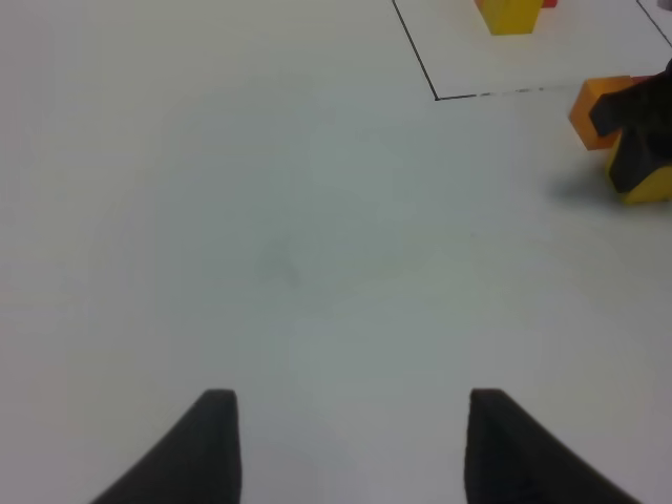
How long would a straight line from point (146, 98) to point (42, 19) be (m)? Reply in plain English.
Looks like 0.153 meters.
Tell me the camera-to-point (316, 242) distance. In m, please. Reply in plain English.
Close to 0.448 meters.
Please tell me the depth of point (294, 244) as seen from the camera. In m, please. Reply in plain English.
The camera is 0.446 meters from point (294, 244).
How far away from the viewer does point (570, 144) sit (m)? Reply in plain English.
0.524 meters from the camera.
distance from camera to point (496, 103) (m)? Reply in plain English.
Somewhere near 0.551 meters.
